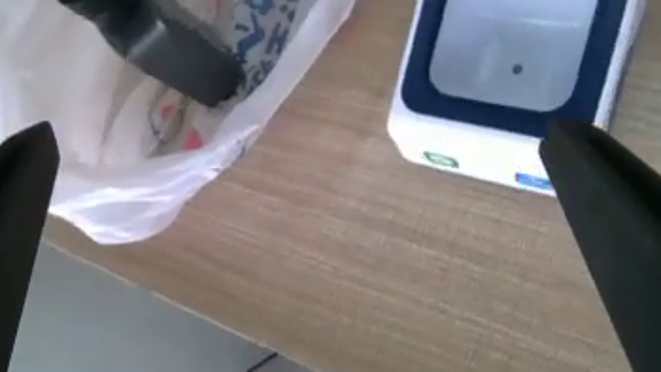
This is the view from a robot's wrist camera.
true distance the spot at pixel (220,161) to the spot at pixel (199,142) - 7 centimetres
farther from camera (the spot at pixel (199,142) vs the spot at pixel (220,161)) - the spot at pixel (199,142)
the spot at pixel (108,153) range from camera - 40 centimetres
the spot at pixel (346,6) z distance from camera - 33 centimetres
